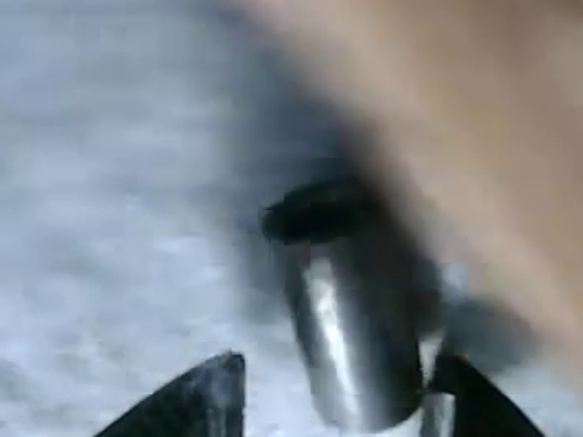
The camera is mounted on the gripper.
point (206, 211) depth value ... 112 mm
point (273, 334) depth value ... 123 mm
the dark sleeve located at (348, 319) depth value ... 104 mm
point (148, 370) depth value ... 132 mm
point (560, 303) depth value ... 108 mm
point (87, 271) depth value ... 122 mm
